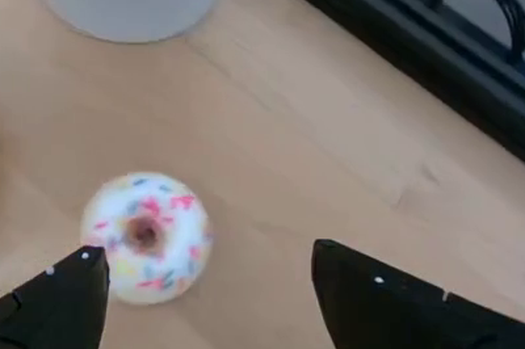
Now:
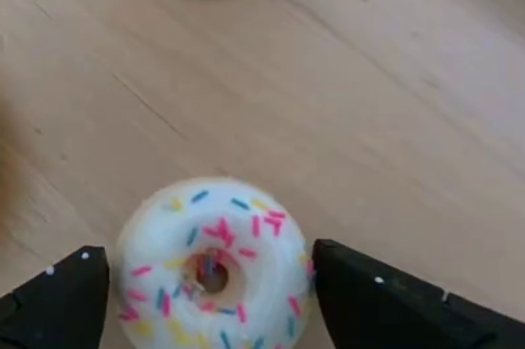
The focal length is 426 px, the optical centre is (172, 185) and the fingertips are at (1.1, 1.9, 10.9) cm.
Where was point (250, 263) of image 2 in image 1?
[169, 226]
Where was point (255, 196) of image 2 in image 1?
[174, 184]
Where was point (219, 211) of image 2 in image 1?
[150, 194]
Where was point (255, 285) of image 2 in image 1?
[170, 239]
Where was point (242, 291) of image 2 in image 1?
[162, 242]
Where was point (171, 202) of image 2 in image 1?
[118, 186]
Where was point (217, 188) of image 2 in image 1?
[148, 178]
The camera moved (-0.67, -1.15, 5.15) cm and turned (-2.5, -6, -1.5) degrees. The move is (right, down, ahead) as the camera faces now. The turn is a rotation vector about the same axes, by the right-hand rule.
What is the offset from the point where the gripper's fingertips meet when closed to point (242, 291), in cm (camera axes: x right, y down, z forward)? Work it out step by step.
Match in image 1: (162, 242)
Lens distortion: small
With the camera's turn undone = (162, 242) rotated by (2.5, 6, 1.5) degrees = (205, 224)
Shift in y = 224 - 291 = -67 px
Pixels from centre = 224 - 185 = 39 px
Depth = (focal length * move down - pixels from centre * move ahead) / shift = (426 * (-1.15) - 39 * 5.15) / (-67) = (-489.9 - 200.85) / (-67) = -690.75 / (-67) = 10.3 cm
Right of the camera = (x - centre x) * depth / focal length = (242 - 172) * 10.3 / 426 = 1.7 cm
Down from the camera = (y - centre y) * depth / focal length = (291 - 185) * 10.3 / 426 = 2.6 cm
From the fingertips = (right, down, depth) - fingertips = (1.7, 2.6, 10.3) - (1.1, 1.9, 10.9) = (0.6, 0.7, -0.6) cm
Between the fingers? yes
